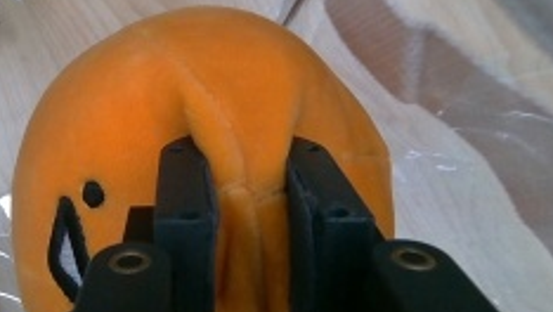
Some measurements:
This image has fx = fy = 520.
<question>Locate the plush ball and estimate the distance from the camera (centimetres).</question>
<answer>216,105, 9.6cm</answer>
